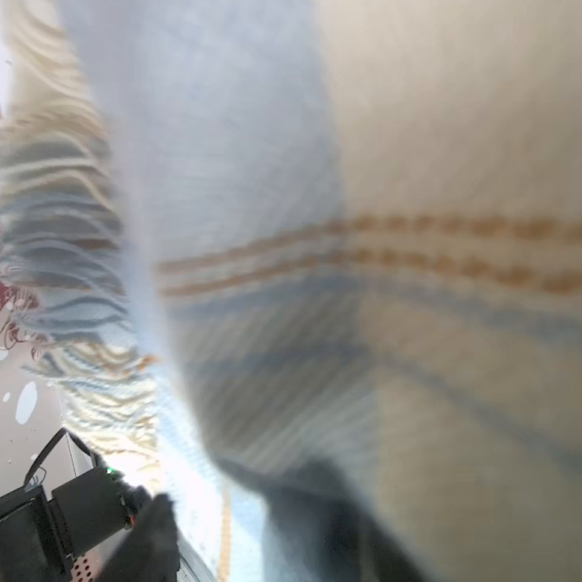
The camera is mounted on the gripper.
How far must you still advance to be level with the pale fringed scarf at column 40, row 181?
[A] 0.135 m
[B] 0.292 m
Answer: A
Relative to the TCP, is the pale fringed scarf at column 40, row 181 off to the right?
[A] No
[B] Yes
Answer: A
